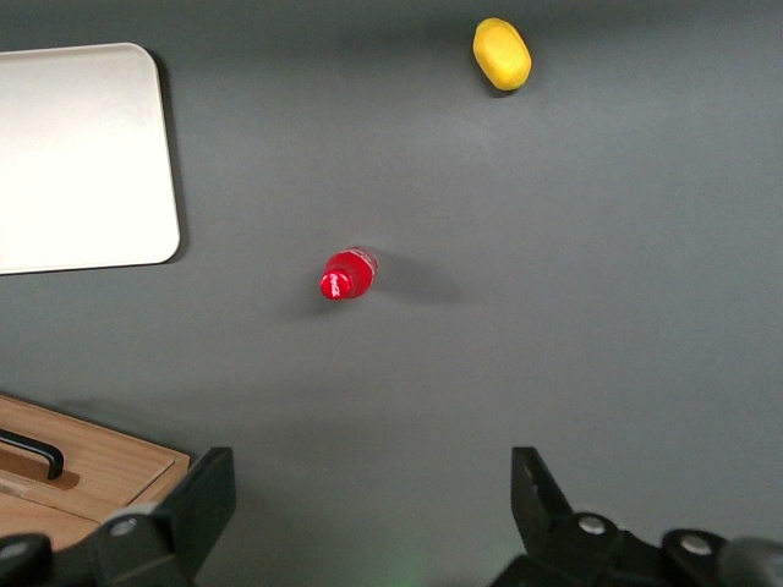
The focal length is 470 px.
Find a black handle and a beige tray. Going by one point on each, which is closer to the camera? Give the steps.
Black handle: at (54, 457), depth ≈ 51.9 cm
Beige tray: at (74, 159), depth ≈ 60.1 cm
Comparison: 51.9 < 60.1
Closer to the camera: black handle
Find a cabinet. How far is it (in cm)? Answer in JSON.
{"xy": [98, 471], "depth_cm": 56.0}
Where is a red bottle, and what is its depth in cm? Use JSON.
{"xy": [346, 274], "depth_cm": 43.3}
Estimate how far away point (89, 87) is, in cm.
58.6
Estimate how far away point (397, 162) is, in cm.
59.2
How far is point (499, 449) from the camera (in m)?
0.646
